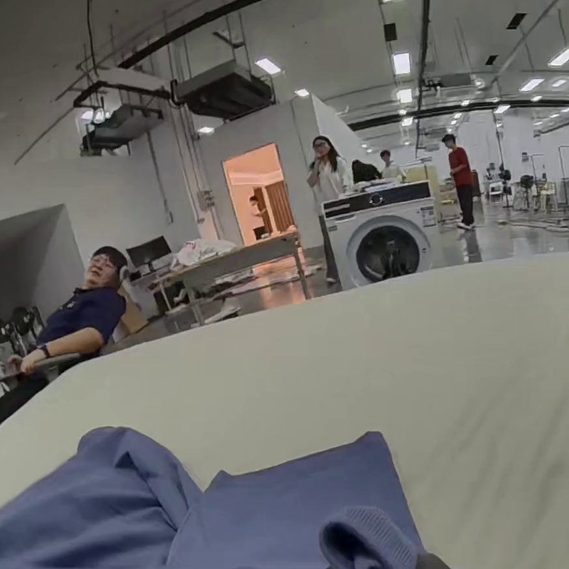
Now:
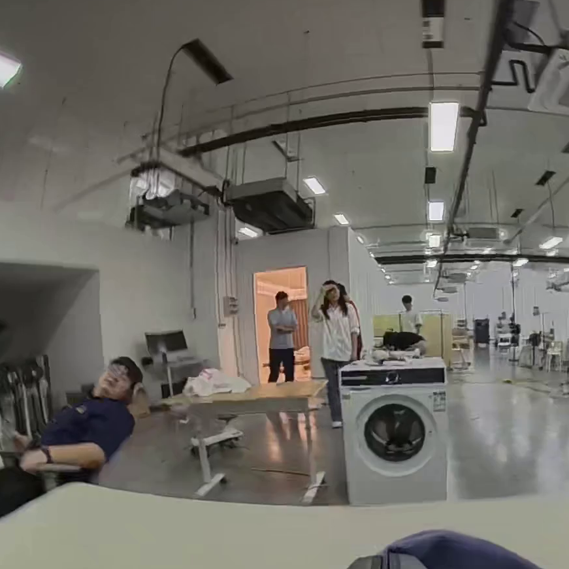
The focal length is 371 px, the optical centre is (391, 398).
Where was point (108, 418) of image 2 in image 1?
[99, 304]
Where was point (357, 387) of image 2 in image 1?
[342, 216]
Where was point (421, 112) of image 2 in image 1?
out of view
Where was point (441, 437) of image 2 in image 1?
[436, 253]
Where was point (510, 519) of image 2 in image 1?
[509, 269]
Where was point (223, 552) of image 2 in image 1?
[217, 348]
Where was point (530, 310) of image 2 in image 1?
[519, 157]
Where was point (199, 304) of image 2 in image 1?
[174, 207]
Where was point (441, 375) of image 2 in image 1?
[427, 194]
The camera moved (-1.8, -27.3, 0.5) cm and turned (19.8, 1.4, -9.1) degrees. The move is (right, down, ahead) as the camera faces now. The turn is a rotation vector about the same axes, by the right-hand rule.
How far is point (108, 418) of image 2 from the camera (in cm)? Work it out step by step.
Match in image 1: (99, 304)
Lens distortion: too large to triangulate
Depth ~ 141.3 cm
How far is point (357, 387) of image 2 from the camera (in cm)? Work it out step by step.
Match in image 1: (342, 216)
Lens distortion: too large to triangulate
Depth ~ 205.7 cm
